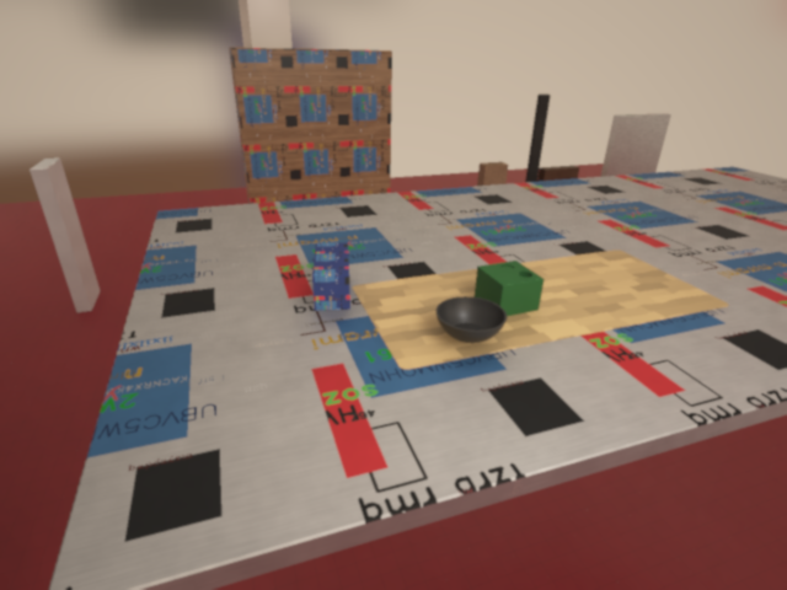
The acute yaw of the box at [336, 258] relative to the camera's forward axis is 6°.
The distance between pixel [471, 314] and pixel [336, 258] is 22.8 cm.
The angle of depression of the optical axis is 27°.
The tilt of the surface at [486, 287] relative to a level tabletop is 90°.
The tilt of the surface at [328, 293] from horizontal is 90°.
